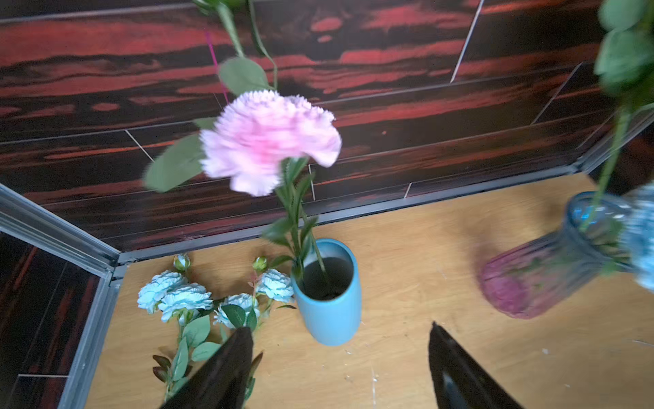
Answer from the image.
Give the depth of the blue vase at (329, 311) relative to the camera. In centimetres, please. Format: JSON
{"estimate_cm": 25.0}
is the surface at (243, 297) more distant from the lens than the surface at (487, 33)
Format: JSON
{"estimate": true}
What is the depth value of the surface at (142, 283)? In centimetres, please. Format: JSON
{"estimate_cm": 44.4}
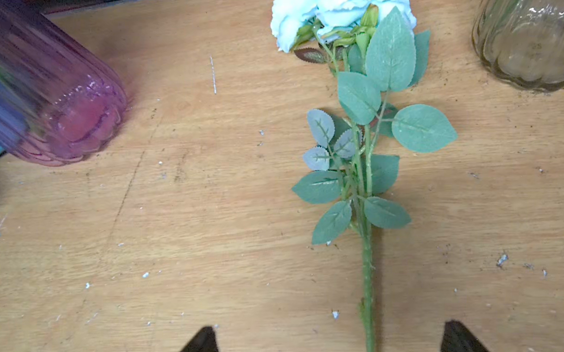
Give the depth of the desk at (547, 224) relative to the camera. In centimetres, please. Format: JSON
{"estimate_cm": 17.6}
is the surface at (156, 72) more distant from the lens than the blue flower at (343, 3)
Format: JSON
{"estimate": true}
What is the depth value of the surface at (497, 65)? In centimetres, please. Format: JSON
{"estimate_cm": 21.7}
